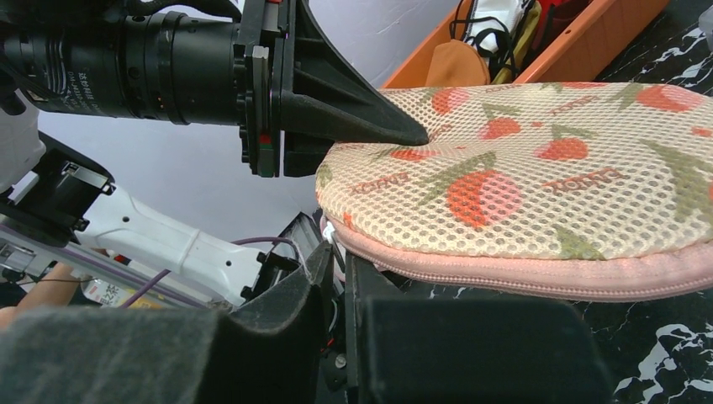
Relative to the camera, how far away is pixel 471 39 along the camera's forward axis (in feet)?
1.728

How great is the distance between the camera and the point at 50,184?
14.50 inches

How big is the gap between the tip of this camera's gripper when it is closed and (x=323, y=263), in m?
0.035

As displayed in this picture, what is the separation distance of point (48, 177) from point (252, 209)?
1.288 feet

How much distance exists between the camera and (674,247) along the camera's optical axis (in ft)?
0.306

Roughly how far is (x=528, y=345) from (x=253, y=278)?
0.436 m

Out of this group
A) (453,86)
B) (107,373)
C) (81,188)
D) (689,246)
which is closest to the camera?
(107,373)

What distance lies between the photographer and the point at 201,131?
650 mm

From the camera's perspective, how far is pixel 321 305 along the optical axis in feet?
0.333

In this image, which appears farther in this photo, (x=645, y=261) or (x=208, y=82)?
(x=208, y=82)

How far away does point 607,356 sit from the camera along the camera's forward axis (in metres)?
0.290

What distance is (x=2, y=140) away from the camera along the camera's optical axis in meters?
0.266

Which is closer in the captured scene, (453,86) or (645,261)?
(645,261)

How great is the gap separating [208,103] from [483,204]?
5.79 inches

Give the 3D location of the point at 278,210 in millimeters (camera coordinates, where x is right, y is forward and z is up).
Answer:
(-165, 766, -10)

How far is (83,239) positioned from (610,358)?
1.670ft

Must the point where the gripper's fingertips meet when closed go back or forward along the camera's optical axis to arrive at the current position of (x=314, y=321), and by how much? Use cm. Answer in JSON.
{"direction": "back", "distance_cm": 6.4}

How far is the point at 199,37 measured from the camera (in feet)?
0.592

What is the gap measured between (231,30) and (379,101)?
0.085 meters

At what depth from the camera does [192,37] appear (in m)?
0.180

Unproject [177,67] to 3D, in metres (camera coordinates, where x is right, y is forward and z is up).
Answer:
(-0.089, 0.179, 0.068)

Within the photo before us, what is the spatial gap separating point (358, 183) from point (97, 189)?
37.5 centimetres

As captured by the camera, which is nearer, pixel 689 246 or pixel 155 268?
pixel 689 246

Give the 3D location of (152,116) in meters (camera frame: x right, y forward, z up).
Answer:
(-0.111, 0.197, 0.049)

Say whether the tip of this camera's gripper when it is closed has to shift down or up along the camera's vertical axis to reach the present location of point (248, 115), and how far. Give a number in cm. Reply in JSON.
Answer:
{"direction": "up", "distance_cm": 6.1}

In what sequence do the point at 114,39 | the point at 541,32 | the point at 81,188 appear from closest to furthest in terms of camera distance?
the point at 114,39 → the point at 81,188 → the point at 541,32

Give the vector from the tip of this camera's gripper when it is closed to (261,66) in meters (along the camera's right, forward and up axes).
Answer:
(-0.035, 0.014, 0.080)
